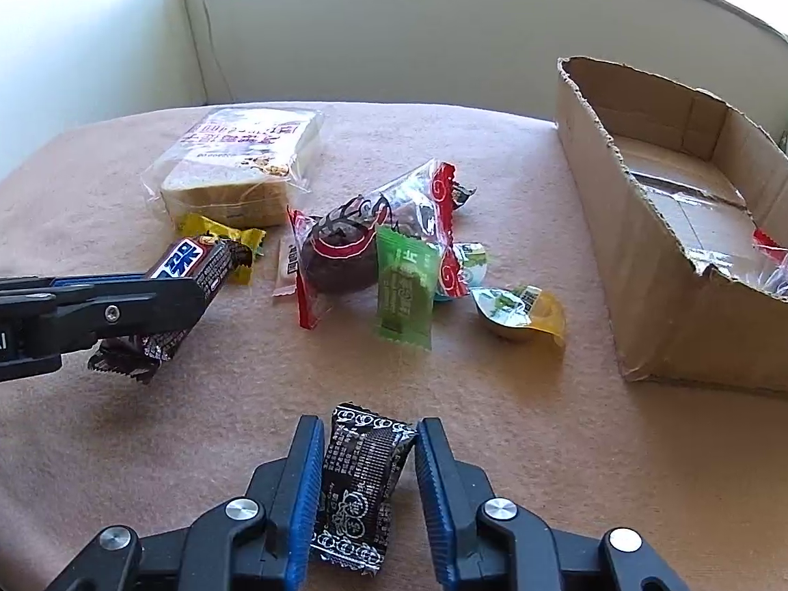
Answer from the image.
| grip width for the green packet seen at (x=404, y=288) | 2.1 centimeters |
